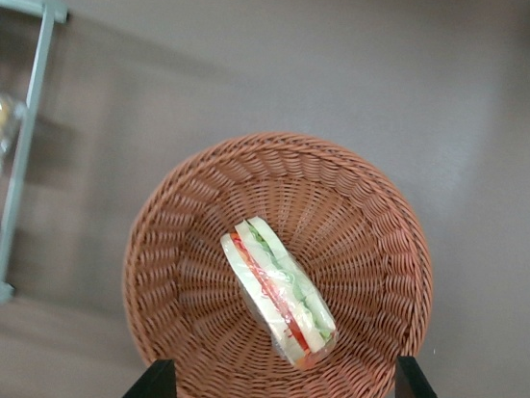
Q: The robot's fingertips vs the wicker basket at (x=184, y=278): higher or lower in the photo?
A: The robot's fingertips are lower in the photo.
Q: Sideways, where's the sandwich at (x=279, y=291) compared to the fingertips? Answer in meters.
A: Close to 0.013 m to the left.
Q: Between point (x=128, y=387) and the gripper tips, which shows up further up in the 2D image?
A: The gripper tips are further up in the 2D image.
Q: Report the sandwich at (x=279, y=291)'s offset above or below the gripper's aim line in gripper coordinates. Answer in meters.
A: Shift 0.026 m down.
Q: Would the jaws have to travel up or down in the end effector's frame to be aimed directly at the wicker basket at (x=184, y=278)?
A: Move the gripper down.
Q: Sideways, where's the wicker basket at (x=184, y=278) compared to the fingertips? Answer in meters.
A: Close to 0.121 m to the left.
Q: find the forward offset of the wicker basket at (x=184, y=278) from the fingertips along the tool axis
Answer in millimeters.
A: The wicker basket at (x=184, y=278) is 230 mm ahead.
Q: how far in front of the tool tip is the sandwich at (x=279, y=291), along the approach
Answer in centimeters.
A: About 14.6 cm along the axis.
